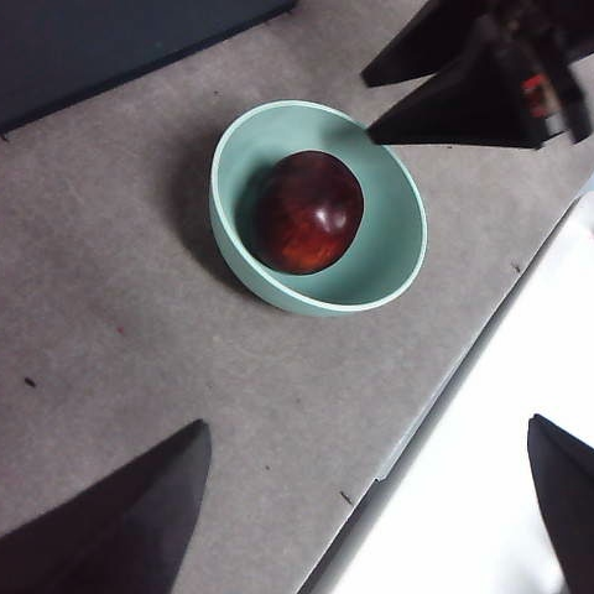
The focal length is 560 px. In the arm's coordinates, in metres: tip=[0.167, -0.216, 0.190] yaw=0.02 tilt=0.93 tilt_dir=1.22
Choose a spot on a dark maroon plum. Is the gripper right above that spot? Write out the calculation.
Dark maroon plum: at (308, 212)
Spot straight below the gripper: (211, 520)
Offset right in the image ~ 0.017 m
Offset up in the image ~ 0.139 m
Image right, in the arm's axes = (cos(yaw), sin(yaw)) = (cos(0.02), sin(0.02)) = (1.000, 0.020)
Image up, in the arm's axes = (-sin(yaw), cos(yaw)) = (-0.020, 1.000)
Move = offset right * image right + offset up * image up = 0.017 * (1.000, 0.020) + 0.139 * (-0.020, 1.000) = (0.014, 0.139) m
Target = tip + move = (0.167, -0.216) + (0.014, 0.139) = (0.181, -0.077) m
Length of the move = sqrt(0.014**2 + 0.139**2) = 0.140 m
Lined up (within 0.02 m)? 0.140 >= 0.02, so no
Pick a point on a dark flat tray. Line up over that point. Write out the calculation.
Dark flat tray: at (88, 50)
Spot straight below the gripper: (211, 520)
Offset right in the image ~ -0.101 m
Offset up in the image ~ 0.233 m
Image right, in the arm's axes = (cos(yaw), sin(yaw)) = (cos(0.02), sin(0.02)) = (1.000, 0.020)
Image up, in the arm's axes = (-sin(yaw), cos(yaw)) = (-0.020, 1.000)
Move = offset right * image right + offset up * image up = -0.101 * (1.000, 0.020) + 0.233 * (-0.020, 1.000) = (-0.106, 0.231) m
Target = tip + move = (0.167, -0.216) + (-0.106, 0.231) = (0.061, 0.015) m
Length of the move = sqrt((-0.106)**2 + 0.231**2) = 0.254 m
Lined up to begin with (within 0.02 m)? 0.254 >= 0.02, so no
